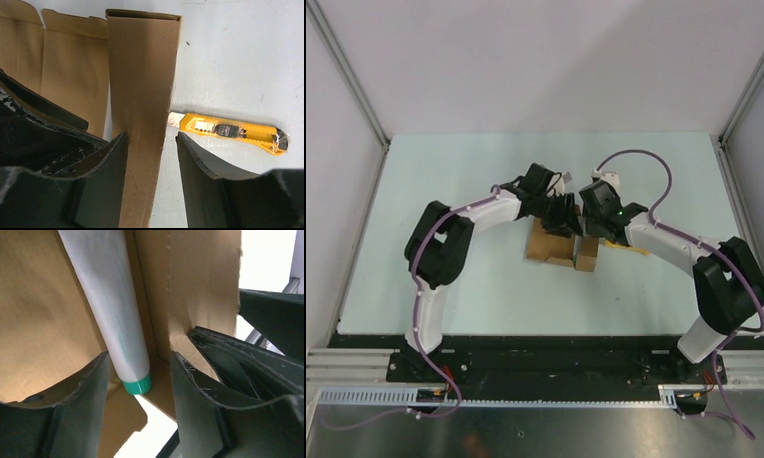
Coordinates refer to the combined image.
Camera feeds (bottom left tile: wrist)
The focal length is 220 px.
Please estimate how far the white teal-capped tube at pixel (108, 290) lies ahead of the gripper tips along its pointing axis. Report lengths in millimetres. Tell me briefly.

Roughly 41 mm.

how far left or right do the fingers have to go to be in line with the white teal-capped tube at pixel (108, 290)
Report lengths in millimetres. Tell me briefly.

Looks like 22 mm left.

